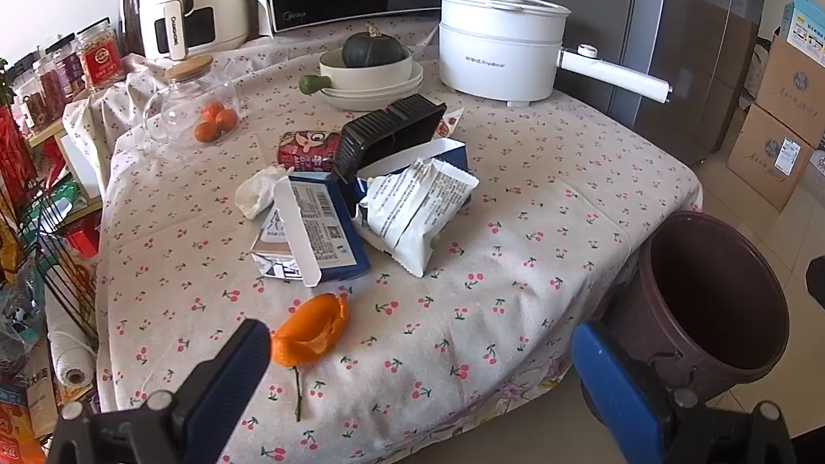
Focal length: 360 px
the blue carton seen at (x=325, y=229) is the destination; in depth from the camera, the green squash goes closer
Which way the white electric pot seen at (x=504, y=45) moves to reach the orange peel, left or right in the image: left.
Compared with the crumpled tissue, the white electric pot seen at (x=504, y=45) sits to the right in the photo.
